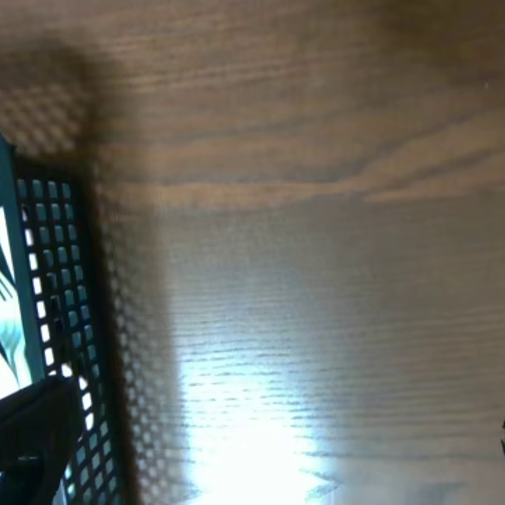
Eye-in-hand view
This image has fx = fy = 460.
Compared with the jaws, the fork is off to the left.
